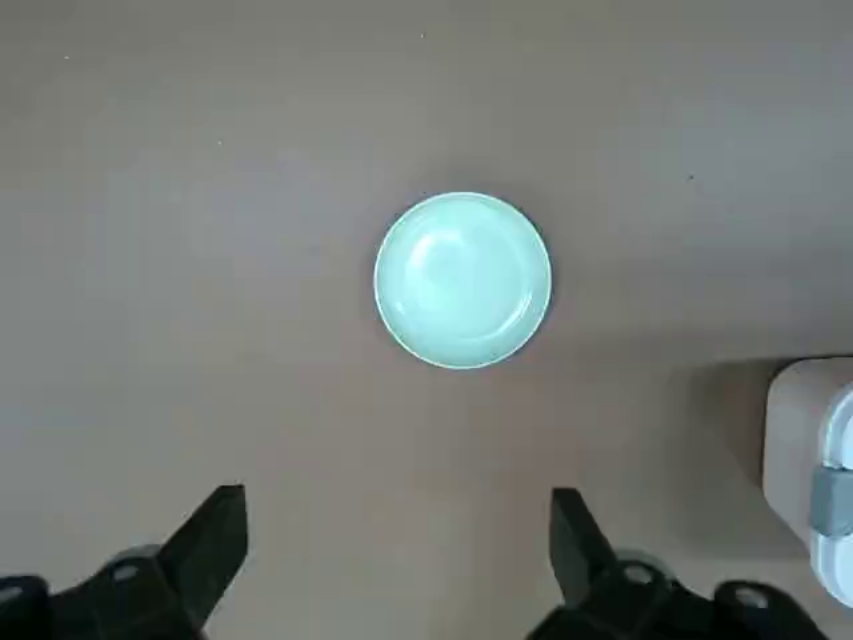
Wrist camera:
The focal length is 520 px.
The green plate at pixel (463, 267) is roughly 19.8cm across.
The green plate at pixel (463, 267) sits 59.4cm from the camera.
